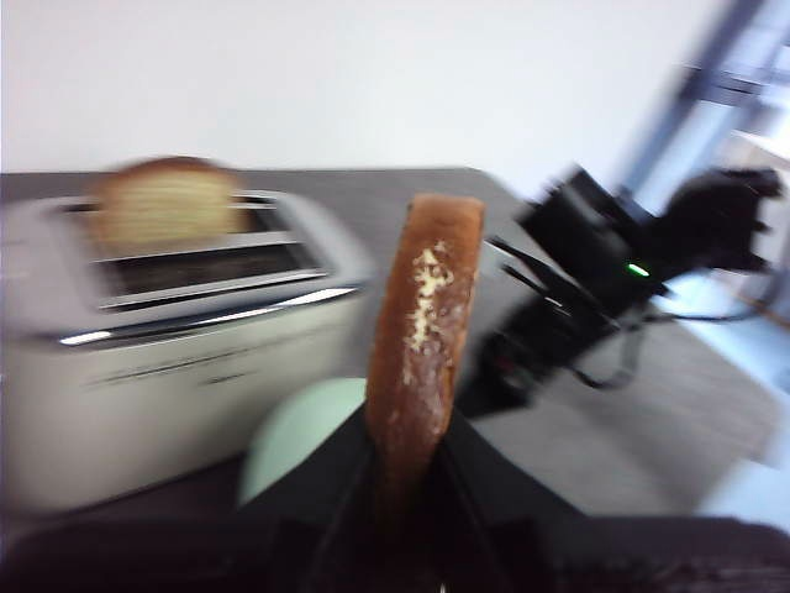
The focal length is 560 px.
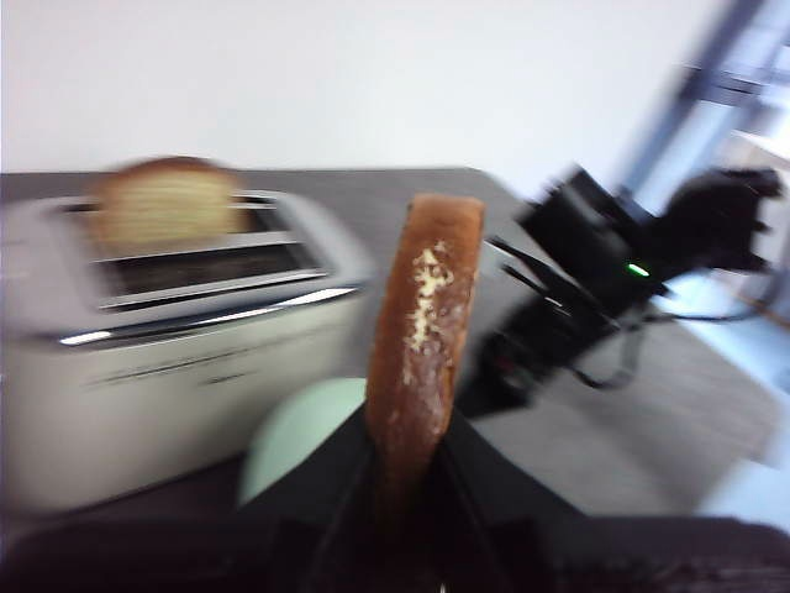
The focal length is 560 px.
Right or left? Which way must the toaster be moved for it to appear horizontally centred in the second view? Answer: right
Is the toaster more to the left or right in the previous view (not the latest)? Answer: left
